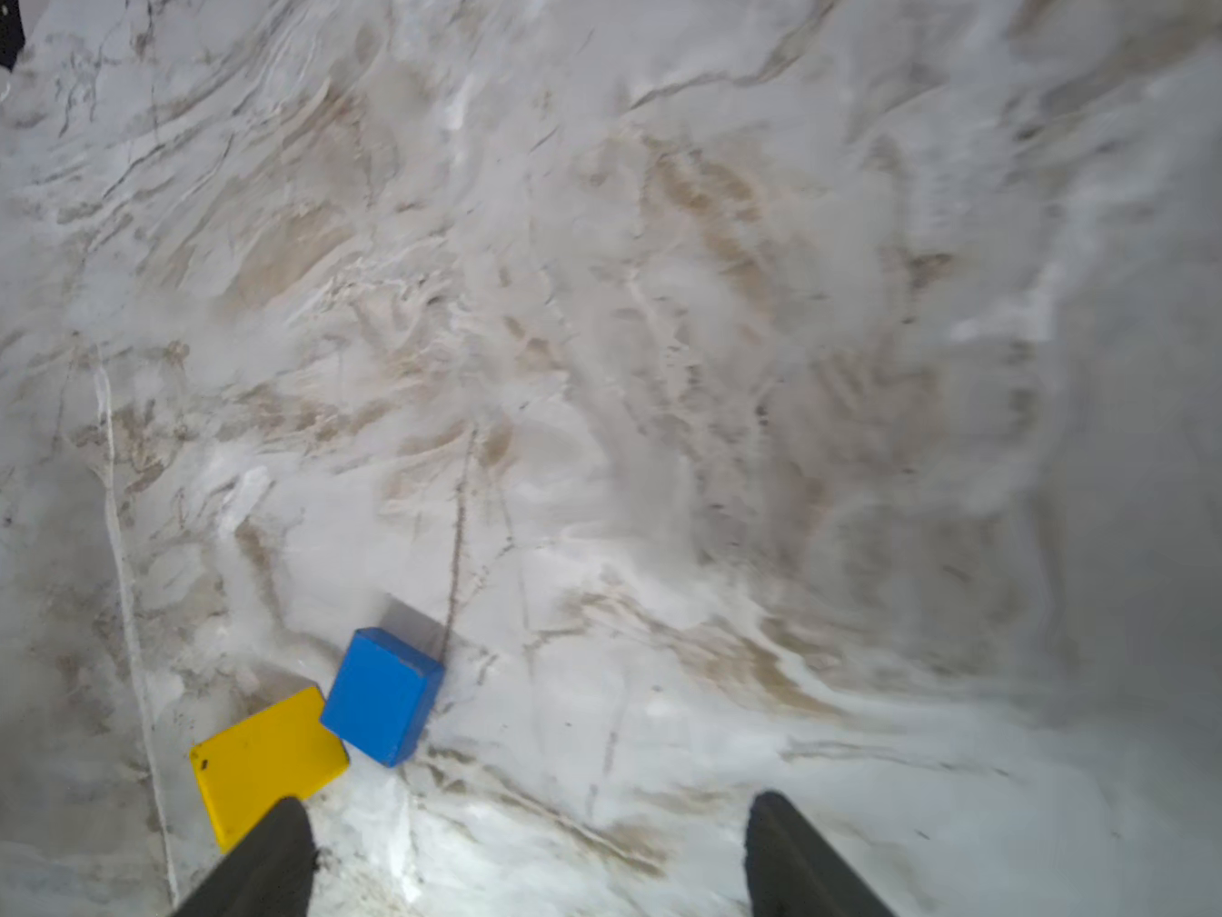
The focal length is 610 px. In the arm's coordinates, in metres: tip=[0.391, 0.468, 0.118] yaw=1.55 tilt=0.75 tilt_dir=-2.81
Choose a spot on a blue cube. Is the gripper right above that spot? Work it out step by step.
Blue cube: pixel (382, 693)
Spot straight below the gripper: (622, 730)
Gap right in the picture ≈ -0.072 m
Gap up in the picture ≈ 0.010 m
Picture right, in the arm's axes = (cos(yaw), sin(yaw)) = (cos(1.55), sin(1.55)) = (0.021, 1.000)
Picture up, in the arm's axes = (-sin(yaw), cos(yaw)) = (-1.000, 0.021)
Move = gap right × picture right + gap up × picture up = -0.072 × (0.021, 1.000) + 0.010 × (-1.000, 0.021) = (-0.012, -0.072) m
New position = tip + move = (0.391, 0.468) + (-0.012, -0.072) = (0.379, 0.396) m
Length of the move = √((-0.012)² + (-0.072)²) = 0.073 m
Lined up (within 0.02 m)? 0.073 ≥ 0.02, so no
